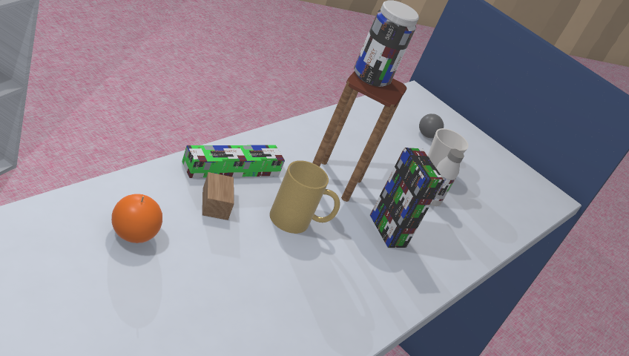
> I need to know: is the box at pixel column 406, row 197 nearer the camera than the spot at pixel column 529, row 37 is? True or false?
true
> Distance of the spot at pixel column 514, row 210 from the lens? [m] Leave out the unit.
1.64
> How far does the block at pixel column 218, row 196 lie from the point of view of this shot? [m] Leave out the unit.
1.28
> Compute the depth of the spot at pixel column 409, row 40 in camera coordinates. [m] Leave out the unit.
1.32
